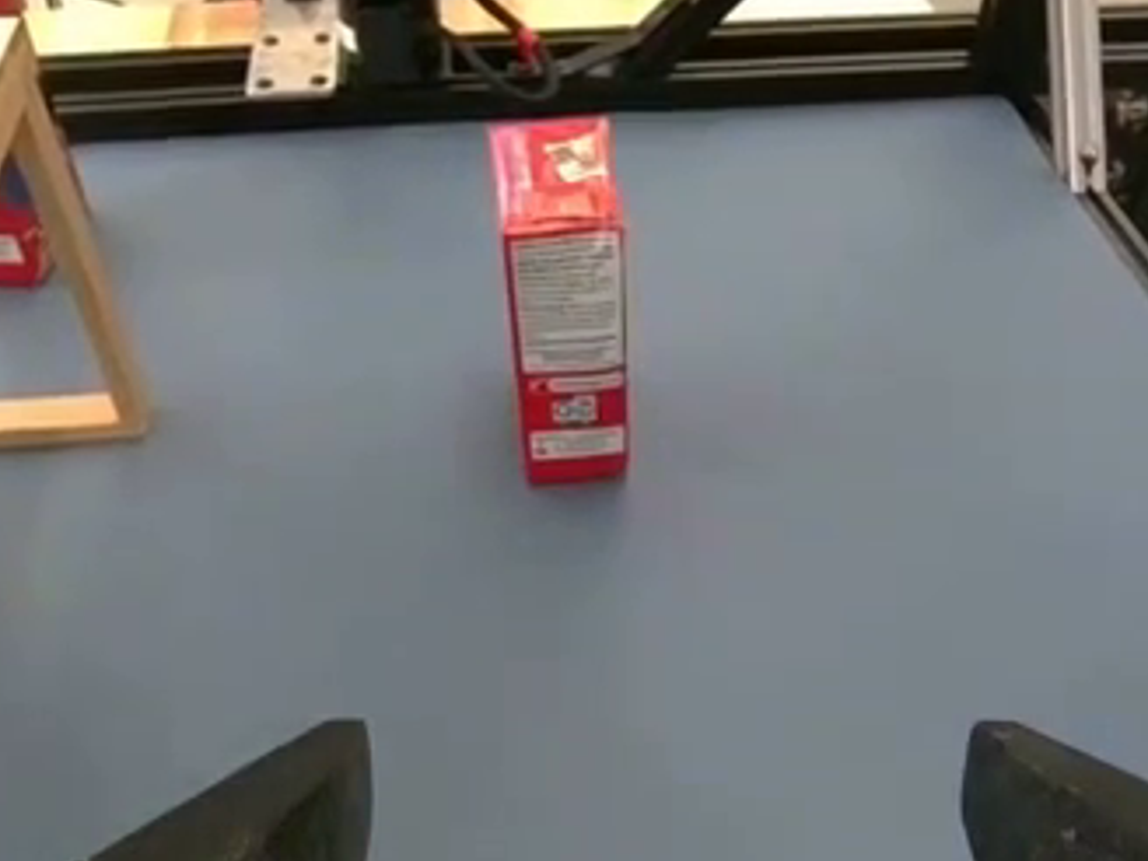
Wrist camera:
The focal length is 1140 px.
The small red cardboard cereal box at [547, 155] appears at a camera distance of 15.4 inches.
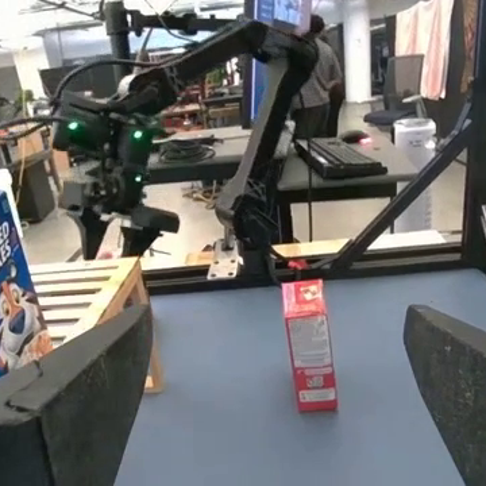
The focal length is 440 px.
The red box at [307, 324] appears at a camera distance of 16.2 inches.
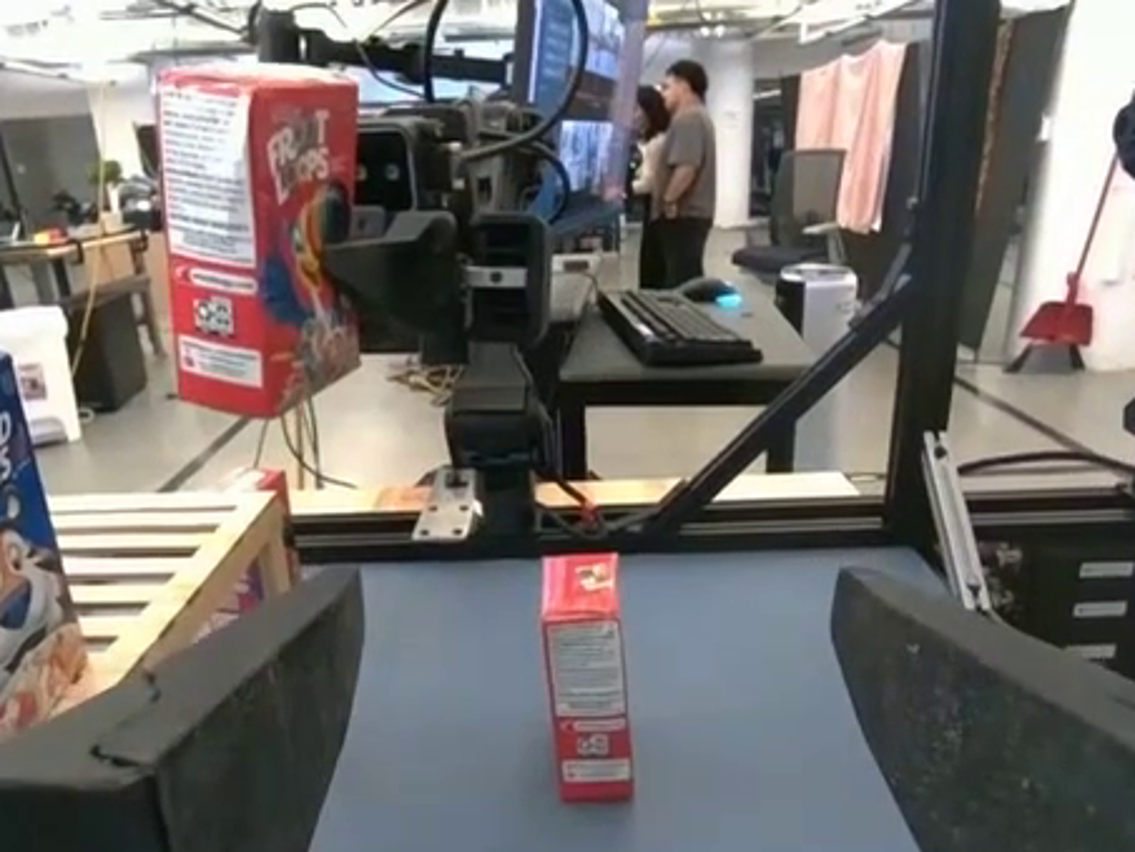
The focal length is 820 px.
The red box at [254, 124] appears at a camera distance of 10.7 inches.
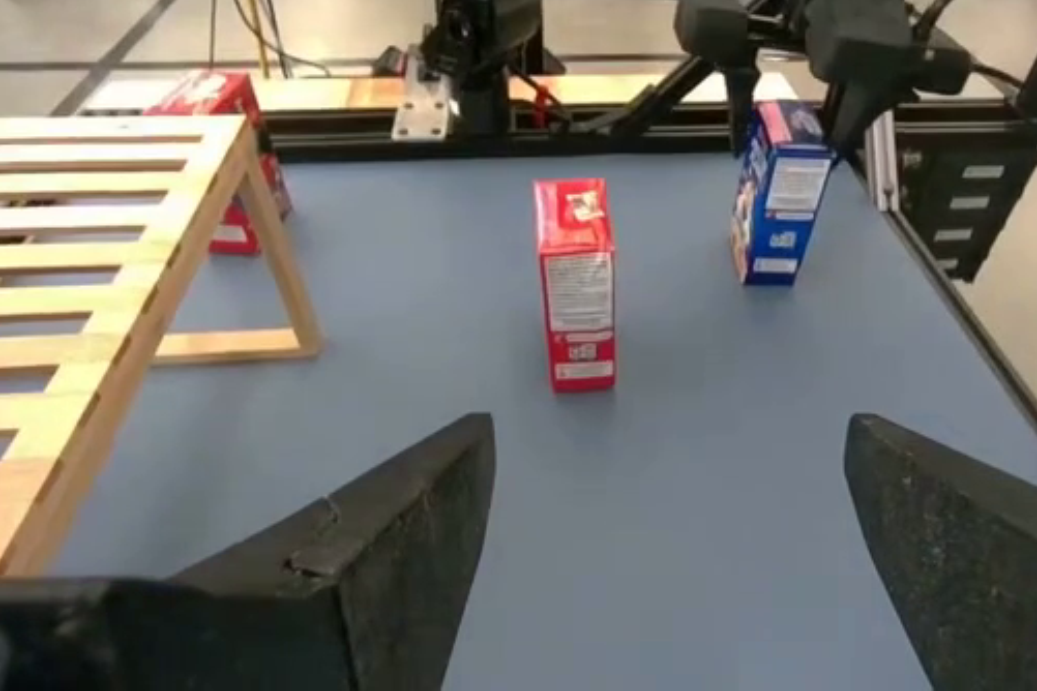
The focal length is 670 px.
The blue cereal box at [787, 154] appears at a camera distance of 17.5 inches.
